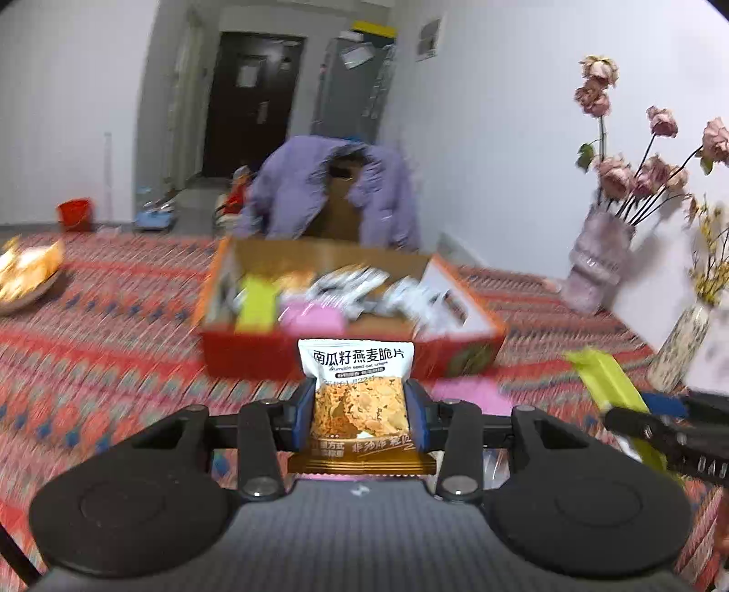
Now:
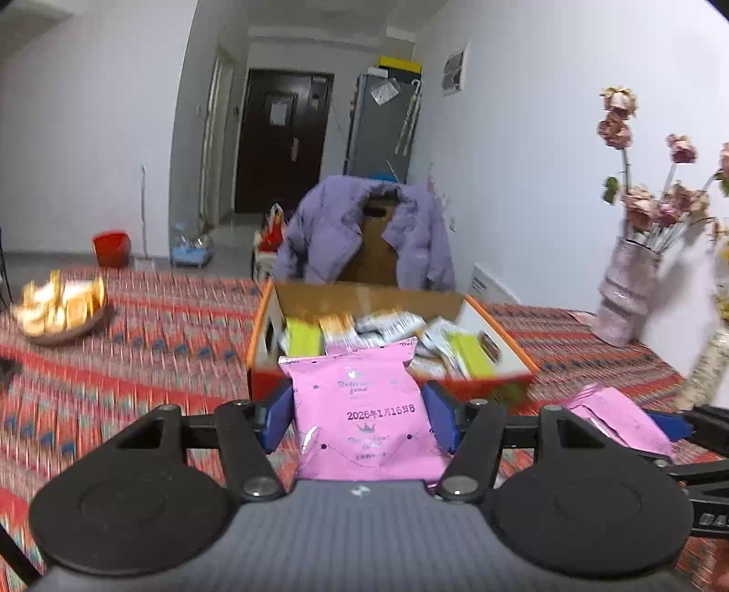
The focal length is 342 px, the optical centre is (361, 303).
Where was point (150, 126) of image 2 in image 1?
[117, 90]
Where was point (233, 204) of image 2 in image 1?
[200, 167]
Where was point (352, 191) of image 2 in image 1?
[318, 151]
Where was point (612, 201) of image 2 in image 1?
[586, 169]
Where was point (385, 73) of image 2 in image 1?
[358, 37]
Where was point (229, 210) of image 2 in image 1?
[195, 173]
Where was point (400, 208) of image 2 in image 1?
[367, 169]
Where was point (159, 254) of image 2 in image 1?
[123, 219]
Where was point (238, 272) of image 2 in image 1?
[201, 234]
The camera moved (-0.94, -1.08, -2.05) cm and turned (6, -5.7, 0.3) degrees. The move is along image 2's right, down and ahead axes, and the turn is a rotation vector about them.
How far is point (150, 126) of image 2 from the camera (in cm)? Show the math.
Same point in image 1: (117, 90)
Lens distortion: too large to triangulate
Estimated depth: about 199.9 cm
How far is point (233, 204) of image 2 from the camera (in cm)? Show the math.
Same point in image 1: (200, 167)
Lens distortion: too large to triangulate
Estimated depth: about 446.0 cm
